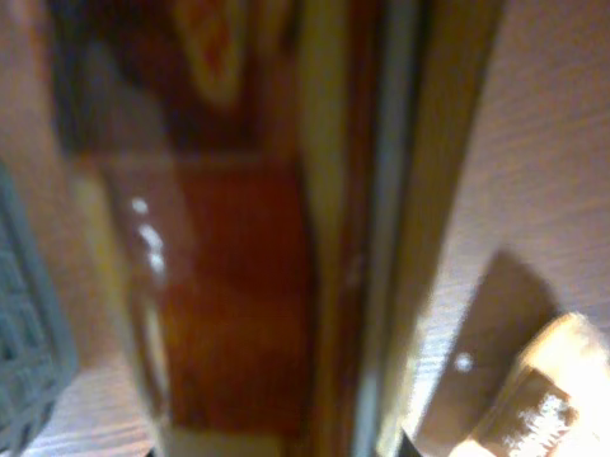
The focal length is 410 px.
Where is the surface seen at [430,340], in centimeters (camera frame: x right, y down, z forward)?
(8.9, 8.0, 29.6)

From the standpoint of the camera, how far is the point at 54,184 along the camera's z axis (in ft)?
0.97

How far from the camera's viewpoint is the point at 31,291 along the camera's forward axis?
280 millimetres

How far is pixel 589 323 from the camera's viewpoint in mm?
289

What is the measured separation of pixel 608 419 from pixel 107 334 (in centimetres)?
33.6

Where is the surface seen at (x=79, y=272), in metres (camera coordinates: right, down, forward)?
(-0.169, 0.033, 0.302)

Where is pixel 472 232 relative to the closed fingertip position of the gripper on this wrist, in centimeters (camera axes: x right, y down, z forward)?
(11.8, -3.2, 19.1)

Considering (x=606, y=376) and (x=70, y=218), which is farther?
(x=70, y=218)

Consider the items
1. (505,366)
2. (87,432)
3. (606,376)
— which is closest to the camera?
(87,432)

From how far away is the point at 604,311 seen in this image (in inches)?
11.33

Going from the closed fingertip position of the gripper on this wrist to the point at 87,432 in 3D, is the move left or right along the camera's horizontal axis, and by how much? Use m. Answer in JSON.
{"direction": "left", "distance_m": 0.036}

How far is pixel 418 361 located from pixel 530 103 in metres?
0.19

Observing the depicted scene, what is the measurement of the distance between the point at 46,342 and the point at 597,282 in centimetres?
38.1

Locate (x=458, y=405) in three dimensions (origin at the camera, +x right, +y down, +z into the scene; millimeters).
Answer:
(32, 37, 87)

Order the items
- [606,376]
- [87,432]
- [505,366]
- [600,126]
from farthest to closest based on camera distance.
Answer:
[505,366] > [600,126] > [606,376] > [87,432]

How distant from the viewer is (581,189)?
0.28m

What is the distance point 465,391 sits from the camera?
83mm

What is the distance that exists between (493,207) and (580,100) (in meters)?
0.09

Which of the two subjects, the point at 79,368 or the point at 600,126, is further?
the point at 79,368

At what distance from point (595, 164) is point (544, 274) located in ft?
0.26

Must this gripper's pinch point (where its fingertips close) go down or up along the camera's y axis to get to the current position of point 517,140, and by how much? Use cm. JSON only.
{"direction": "up", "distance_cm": 9.3}

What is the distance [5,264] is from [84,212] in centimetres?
6.0

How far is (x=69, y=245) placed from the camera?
30.0 cm

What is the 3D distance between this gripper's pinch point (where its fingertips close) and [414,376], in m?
0.23

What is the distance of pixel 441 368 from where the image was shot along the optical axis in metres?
0.30

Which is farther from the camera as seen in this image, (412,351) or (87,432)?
(412,351)

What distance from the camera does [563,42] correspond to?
0.881ft
